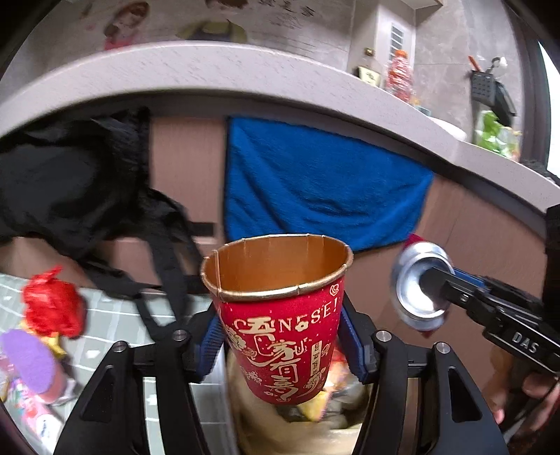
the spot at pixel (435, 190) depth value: 343 millimeters
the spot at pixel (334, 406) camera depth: 219 millimeters
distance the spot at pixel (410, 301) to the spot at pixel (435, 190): 331 millimeters
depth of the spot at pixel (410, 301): 133 millimeters
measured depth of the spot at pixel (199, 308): 281 millimeters
